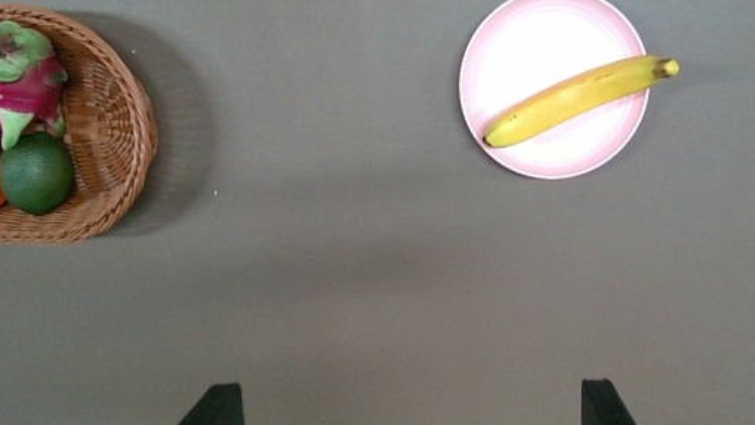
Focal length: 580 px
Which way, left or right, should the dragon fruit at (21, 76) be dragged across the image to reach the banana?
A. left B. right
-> B. right
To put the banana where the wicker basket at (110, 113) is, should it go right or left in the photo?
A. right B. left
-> B. left
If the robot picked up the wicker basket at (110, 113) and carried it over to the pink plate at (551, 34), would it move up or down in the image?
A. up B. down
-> A. up
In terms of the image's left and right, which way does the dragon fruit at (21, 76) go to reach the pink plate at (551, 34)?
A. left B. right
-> B. right
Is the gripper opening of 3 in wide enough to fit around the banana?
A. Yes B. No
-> A. Yes
